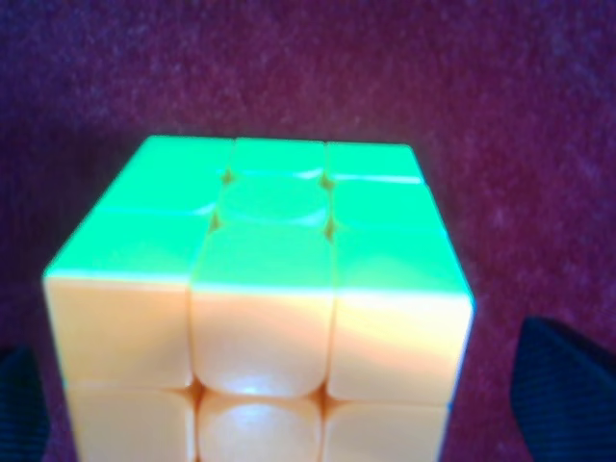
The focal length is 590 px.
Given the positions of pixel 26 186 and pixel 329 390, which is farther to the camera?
pixel 26 186

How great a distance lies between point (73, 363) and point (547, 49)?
102 millimetres

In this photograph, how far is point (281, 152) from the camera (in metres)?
0.120

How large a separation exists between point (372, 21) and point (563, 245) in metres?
0.068

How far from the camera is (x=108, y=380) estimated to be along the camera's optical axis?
0.283ft

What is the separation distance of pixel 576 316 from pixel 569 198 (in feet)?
0.109

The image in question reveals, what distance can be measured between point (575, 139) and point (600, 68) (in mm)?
15

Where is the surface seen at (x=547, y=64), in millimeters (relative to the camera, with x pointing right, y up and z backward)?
(46, 35, -118)

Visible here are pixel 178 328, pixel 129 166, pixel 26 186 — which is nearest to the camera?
pixel 178 328

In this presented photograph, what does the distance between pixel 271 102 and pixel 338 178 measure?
2.5 cm

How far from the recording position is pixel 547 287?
14.4 cm

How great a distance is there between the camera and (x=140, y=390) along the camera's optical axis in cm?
8.7

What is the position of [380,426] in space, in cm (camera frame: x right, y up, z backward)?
(1.0, -2.8, -9.2)

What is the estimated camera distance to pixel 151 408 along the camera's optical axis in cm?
8.9

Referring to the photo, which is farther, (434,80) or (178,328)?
(434,80)

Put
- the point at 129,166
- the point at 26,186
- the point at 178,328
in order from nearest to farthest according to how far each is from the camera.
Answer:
the point at 178,328 → the point at 129,166 → the point at 26,186

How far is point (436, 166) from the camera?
0.423 feet

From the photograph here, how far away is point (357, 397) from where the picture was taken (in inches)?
3.49

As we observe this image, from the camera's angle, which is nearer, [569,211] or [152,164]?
[152,164]

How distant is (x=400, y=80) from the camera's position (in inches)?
4.71

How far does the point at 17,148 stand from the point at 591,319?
0.459ft

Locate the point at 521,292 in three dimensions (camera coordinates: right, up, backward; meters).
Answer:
(0.050, -0.012, -0.144)

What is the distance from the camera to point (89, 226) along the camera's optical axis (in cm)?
8.9
